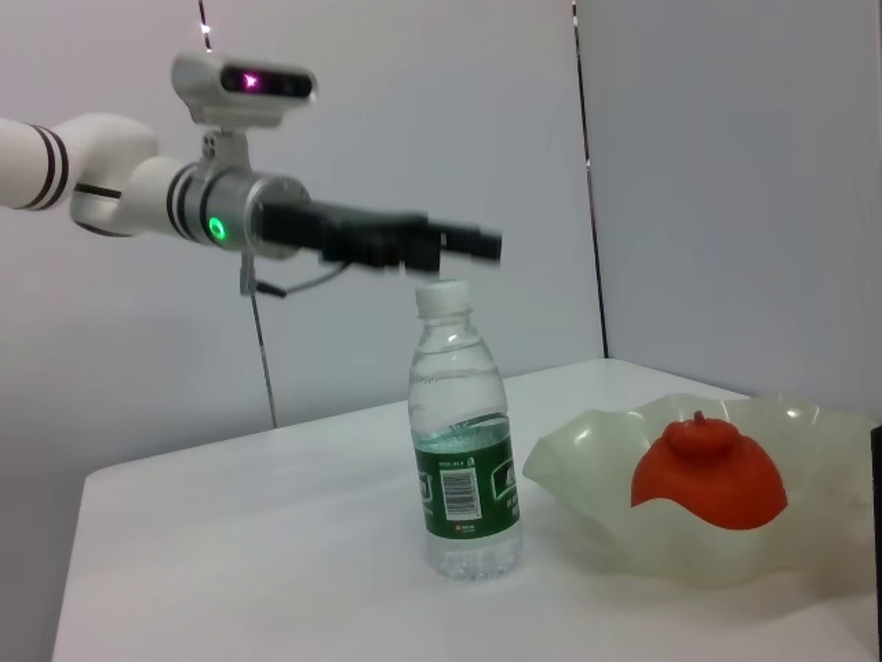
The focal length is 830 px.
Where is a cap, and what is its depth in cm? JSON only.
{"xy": [445, 297], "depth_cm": 47.8}
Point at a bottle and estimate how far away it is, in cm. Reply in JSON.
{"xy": [458, 406], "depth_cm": 48.2}
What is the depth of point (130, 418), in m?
0.866
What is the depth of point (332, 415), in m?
0.946
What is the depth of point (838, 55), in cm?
63.3
